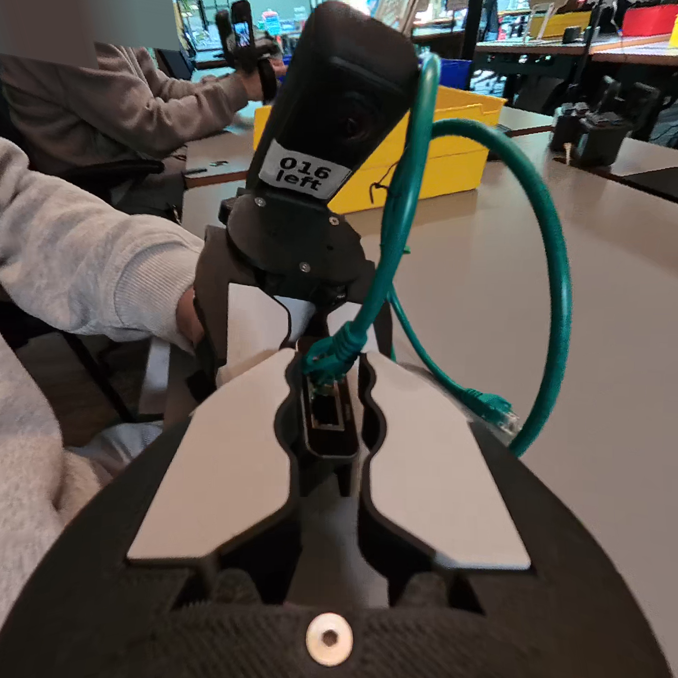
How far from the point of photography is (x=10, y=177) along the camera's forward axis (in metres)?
0.32

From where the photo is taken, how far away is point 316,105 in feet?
0.51

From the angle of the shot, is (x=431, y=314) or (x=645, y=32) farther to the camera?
(x=645, y=32)

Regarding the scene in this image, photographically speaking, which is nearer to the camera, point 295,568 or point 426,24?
point 295,568

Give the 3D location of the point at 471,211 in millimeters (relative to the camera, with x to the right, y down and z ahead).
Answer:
(166, -158, 503)

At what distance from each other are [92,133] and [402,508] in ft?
3.93

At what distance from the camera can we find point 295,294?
0.20m

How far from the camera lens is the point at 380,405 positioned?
0.328ft

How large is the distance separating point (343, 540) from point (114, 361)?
141.7 centimetres

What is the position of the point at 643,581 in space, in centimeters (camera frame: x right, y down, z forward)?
(13.3, 10.6, 16.0)

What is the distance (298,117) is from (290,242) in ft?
0.17

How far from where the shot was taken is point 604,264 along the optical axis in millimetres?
378

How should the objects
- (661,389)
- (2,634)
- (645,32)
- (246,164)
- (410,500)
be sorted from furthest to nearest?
(645,32) > (246,164) > (661,389) > (410,500) > (2,634)

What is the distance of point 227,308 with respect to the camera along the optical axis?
16.2cm

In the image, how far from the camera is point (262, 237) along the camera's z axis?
187 mm

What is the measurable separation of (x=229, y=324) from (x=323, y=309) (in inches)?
2.34

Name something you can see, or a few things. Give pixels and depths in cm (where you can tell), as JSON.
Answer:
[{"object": "switch", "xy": [327, 437], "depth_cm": 13.7}, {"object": "seated plug", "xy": [332, 349], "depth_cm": 13.8}, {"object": "loose clear-tipped plug", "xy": [498, 413]}]

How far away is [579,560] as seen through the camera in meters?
0.06
